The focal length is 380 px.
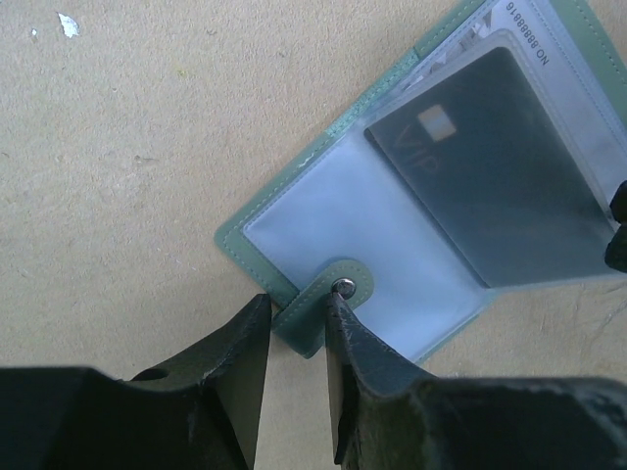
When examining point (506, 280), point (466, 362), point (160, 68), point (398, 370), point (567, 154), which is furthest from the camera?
point (466, 362)

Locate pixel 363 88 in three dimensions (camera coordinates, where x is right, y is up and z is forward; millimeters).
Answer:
(17, 55, 140)

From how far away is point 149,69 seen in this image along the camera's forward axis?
129 millimetres

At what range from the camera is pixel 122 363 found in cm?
15.4

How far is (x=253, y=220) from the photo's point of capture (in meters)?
0.146

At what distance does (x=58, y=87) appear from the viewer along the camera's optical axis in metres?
0.127

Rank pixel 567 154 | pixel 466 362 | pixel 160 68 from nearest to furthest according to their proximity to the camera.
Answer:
pixel 567 154 < pixel 160 68 < pixel 466 362

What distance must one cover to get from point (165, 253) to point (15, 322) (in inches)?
2.50

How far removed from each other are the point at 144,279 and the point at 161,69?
0.077 metres

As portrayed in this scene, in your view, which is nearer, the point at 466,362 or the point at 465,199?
the point at 465,199

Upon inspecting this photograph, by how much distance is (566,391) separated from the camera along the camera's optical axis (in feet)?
0.105

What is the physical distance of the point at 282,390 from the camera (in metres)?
0.167

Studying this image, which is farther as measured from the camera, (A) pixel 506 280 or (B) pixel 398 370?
(A) pixel 506 280

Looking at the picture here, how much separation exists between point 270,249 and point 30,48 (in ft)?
0.339

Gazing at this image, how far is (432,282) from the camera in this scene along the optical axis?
0.513ft

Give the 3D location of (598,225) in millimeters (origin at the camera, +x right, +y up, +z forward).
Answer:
(86, 4, 116)

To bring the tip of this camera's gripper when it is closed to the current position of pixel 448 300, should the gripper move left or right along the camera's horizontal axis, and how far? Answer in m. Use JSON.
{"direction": "right", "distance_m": 0.063}

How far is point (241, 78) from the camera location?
133 millimetres

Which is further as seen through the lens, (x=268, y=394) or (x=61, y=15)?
(x=268, y=394)

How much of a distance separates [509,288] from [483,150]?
0.210ft

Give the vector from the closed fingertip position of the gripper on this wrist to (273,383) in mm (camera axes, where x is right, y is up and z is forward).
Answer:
(-11, -38, 18)

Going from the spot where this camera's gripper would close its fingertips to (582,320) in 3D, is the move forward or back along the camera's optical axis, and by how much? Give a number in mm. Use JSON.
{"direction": "forward", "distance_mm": 31}

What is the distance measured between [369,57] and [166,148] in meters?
0.080

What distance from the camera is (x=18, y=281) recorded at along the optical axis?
141mm

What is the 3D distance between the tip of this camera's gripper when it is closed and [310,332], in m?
0.016

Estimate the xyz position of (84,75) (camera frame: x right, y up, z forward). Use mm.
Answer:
(-79, 55, 127)

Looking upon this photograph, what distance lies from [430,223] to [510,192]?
33 mm
